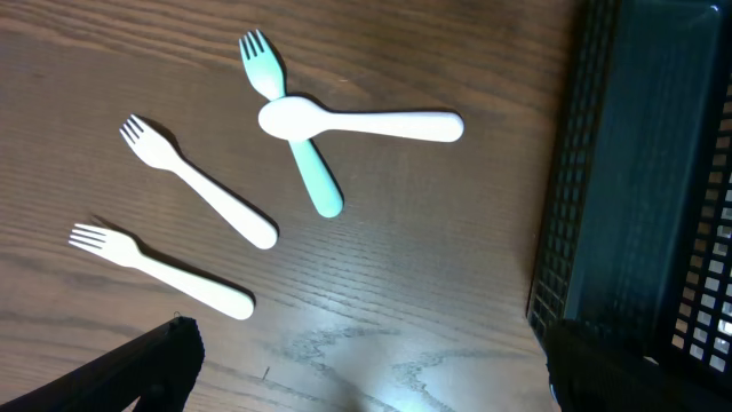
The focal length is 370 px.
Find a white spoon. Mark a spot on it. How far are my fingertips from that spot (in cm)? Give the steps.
Where the fingertips would meet: at (366, 338), depth ≈ 9.5 cm
White spoon: at (293, 119), depth ≈ 29.1 cm
Forward = object depth - fingertip depth = 29.1 - 9.5 = 19.6 cm
Right of the fingertips ≈ -5.9 cm
Down from the fingertips ≈ -10.2 cm
Distance = √(forward² + right² + down²) = √(19.6² + (-5.9)² + (-10.2)²) = 22.9 cm
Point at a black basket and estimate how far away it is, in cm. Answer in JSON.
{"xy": [634, 256], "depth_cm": 28.4}
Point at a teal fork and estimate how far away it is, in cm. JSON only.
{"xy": [263, 68], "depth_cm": 28.7}
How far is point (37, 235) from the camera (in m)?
0.319
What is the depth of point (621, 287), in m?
0.287
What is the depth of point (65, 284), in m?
0.322
